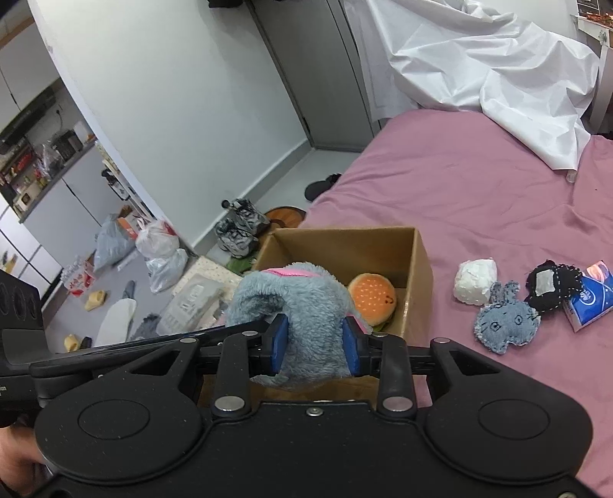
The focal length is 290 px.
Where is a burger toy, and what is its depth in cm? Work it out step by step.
Location: (371, 298)
Edge pixels: (354, 278), (391, 315)
Size in the image = √((391 - 354)² + (315 - 278)²) = 52 px
Real size ≈ 5.2 cm
Distance from the camera = focal length × real size / size in the image = 290 × 5.2 / 52 = 29.0 cm
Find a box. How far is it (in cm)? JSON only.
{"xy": [419, 275], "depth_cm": 21.7}
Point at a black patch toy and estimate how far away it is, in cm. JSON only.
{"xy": [551, 286], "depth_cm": 19.9}
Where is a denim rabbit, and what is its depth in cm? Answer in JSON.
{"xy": [505, 323], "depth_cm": 21.3}
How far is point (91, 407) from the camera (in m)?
0.04
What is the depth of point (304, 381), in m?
0.14
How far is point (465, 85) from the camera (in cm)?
49.6
